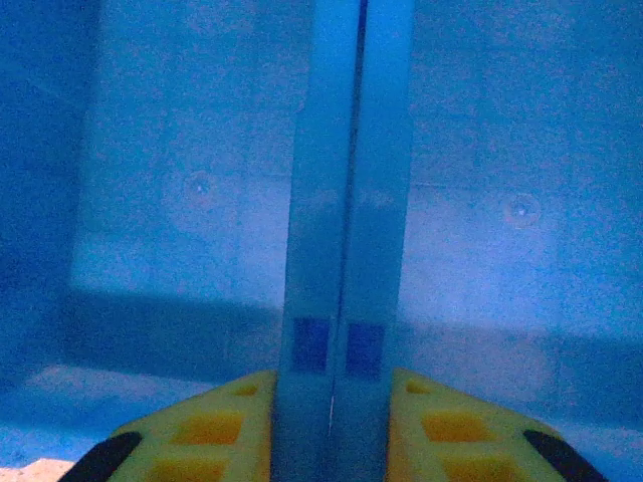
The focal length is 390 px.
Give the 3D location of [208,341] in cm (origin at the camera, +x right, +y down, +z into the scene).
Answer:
(-5.4, 4.6, 18.6)

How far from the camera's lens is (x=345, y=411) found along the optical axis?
77 mm

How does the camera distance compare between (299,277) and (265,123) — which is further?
(265,123)

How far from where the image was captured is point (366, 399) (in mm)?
77

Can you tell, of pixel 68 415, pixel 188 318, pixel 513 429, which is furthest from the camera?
pixel 188 318

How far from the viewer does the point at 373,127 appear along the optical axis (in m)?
0.078

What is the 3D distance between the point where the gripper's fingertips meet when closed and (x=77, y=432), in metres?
0.107

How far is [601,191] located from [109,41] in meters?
0.244

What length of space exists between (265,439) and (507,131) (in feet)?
0.549

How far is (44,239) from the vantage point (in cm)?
17.6

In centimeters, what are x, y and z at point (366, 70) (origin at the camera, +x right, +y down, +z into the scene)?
(0.9, -3.5, 7.9)

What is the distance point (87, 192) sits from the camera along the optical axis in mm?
193

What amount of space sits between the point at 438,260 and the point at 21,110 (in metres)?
0.186

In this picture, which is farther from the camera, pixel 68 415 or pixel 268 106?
pixel 268 106

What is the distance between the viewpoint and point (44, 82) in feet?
0.548

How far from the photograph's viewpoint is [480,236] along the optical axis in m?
0.175

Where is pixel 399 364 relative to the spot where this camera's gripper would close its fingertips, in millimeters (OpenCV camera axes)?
(33, 19, 83)

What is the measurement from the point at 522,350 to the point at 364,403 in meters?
0.125

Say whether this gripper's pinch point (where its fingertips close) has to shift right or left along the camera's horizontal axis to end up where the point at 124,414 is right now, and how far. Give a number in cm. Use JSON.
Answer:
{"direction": "left", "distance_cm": 8.1}

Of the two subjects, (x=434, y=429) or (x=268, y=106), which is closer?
(x=434, y=429)

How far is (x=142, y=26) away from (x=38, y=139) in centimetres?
7.6

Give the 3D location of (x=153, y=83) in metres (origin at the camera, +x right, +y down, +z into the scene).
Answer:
(-0.085, -0.080, 0.194)

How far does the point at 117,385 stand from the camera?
0.592 ft

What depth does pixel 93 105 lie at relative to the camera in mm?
193

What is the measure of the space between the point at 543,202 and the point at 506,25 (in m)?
0.083

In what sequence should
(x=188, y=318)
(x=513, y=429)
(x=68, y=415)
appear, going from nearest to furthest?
(x=513, y=429) → (x=68, y=415) → (x=188, y=318)

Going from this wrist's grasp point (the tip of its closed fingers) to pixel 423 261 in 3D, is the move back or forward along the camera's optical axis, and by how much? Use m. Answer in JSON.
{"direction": "forward", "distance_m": 0.084}
